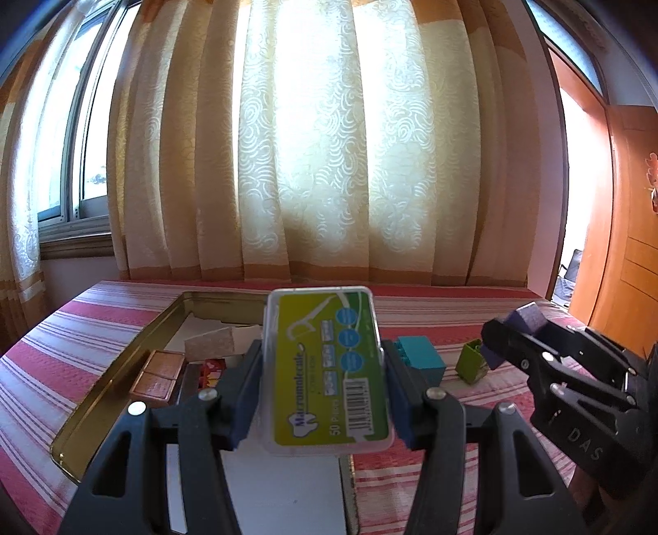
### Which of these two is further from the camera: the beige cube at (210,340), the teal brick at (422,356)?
The teal brick

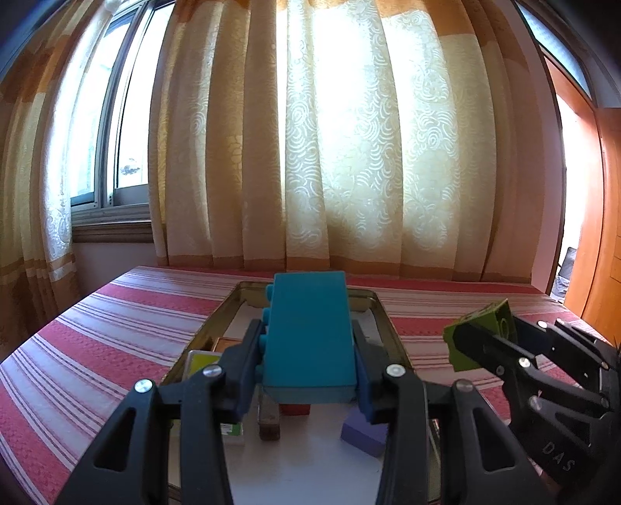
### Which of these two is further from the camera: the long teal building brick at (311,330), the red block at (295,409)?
The red block

